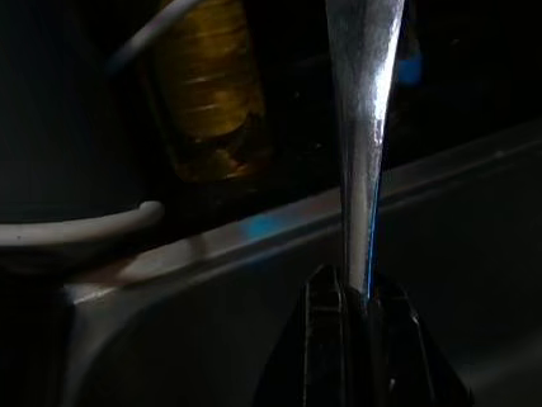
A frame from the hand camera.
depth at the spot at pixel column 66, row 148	29.2 cm
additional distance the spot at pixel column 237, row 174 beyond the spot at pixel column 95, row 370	8.9 cm
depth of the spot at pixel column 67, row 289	31.8 cm
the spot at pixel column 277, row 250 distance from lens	33.5 cm
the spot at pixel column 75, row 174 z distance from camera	29.8 cm
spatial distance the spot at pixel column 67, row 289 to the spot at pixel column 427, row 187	24.4 cm
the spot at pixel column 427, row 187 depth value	35.1 cm
